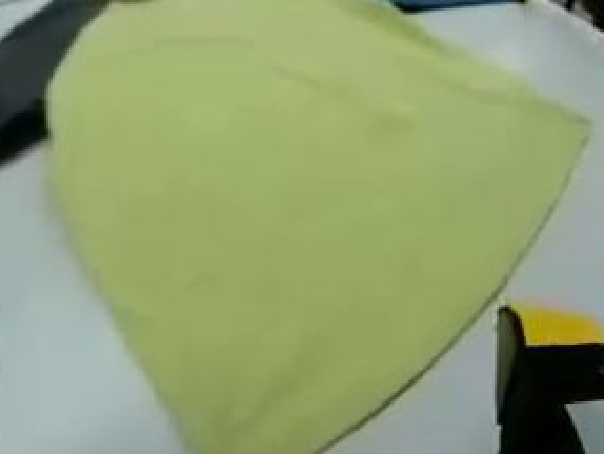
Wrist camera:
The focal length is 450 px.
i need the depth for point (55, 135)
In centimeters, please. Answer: Around 23.7 cm.
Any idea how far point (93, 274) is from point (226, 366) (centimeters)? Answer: I get 7.6 cm.
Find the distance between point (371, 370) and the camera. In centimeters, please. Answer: That's 19.1 cm.
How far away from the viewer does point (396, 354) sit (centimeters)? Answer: Close to 19.8 cm.
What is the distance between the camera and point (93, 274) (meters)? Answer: It's roughly 0.196 m from the lens.
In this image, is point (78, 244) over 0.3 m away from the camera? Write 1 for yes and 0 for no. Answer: 0
